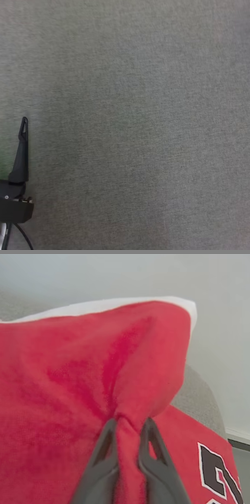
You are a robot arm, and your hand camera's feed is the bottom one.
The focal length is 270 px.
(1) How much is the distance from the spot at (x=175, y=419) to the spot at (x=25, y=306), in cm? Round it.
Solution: About 18cm
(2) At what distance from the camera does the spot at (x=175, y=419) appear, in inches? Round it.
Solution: About 9in
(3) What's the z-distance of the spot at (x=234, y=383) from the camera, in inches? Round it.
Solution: About 20in
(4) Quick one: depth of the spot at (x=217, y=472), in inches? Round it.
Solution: About 8in
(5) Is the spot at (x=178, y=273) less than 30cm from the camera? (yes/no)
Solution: No
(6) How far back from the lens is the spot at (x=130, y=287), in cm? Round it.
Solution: About 39cm
